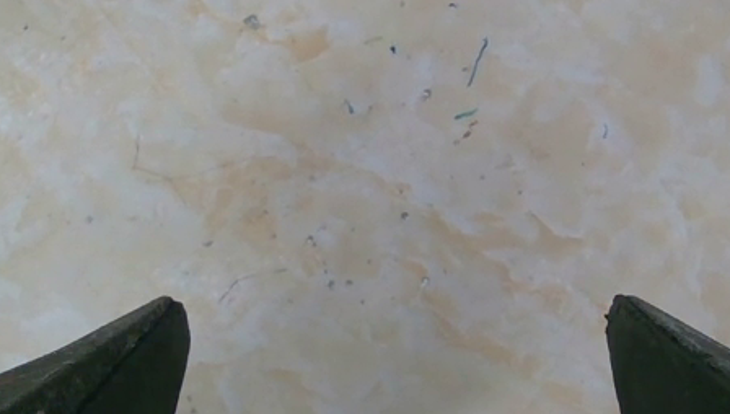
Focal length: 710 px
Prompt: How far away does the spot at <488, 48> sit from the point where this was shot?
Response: 0.321 meters, roughly.

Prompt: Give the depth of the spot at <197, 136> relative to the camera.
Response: That's 0.312 meters.

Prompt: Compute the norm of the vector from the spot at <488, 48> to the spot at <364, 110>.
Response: Straight line: 0.064 meters.

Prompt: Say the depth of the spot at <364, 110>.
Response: 0.315 meters, roughly.

